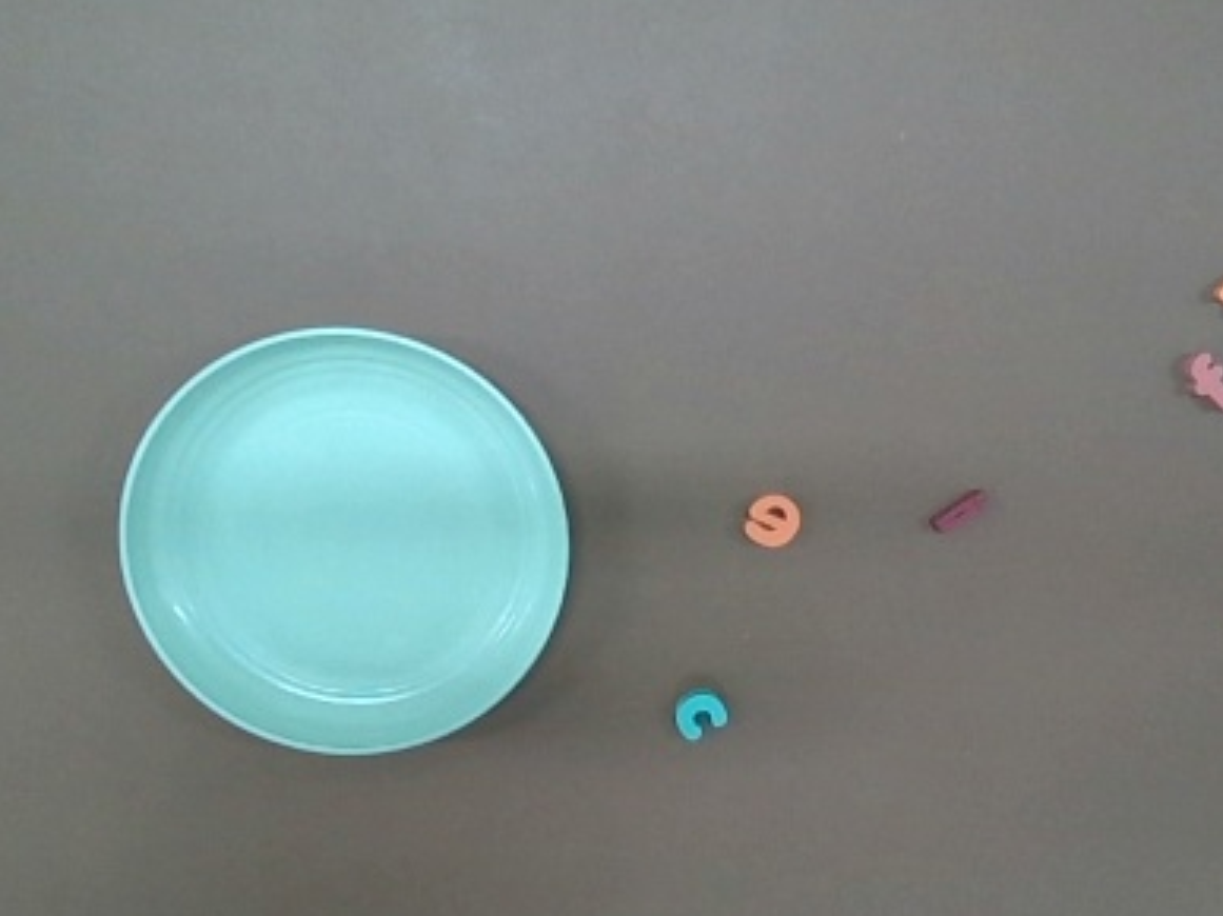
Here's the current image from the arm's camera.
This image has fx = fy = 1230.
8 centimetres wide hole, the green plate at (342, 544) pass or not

nope

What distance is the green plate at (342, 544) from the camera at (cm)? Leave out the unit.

57.1

